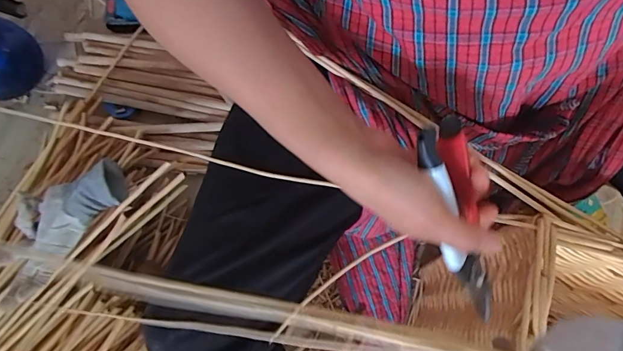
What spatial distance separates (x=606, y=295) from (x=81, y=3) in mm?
1008

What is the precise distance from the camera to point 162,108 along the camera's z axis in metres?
0.767

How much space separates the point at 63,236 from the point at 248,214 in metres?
0.326

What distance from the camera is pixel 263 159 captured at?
0.399 m

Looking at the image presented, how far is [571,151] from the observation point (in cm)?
42.9

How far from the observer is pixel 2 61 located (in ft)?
2.320

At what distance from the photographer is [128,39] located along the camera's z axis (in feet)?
2.555

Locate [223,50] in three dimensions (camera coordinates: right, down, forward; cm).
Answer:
(-6.1, -8.6, 29.2)

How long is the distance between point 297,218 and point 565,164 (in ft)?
0.977

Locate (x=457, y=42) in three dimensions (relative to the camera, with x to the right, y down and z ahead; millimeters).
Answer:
(115, -103, 328)

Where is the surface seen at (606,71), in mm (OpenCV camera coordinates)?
(263, -92, 371)

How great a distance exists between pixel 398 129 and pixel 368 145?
13.2cm

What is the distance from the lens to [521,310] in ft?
1.184

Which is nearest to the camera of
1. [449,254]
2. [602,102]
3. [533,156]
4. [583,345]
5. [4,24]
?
[583,345]

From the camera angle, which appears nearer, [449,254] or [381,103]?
[449,254]

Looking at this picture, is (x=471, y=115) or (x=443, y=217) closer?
(x=443, y=217)

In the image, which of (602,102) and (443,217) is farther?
(602,102)

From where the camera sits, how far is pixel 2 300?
542 millimetres

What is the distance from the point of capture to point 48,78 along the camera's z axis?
2.565ft

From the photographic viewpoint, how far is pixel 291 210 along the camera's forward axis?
38.0cm

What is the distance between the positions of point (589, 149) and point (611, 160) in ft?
0.071

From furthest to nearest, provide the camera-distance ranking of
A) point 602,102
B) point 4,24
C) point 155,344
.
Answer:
point 4,24 → point 602,102 → point 155,344

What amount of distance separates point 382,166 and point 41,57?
770 millimetres
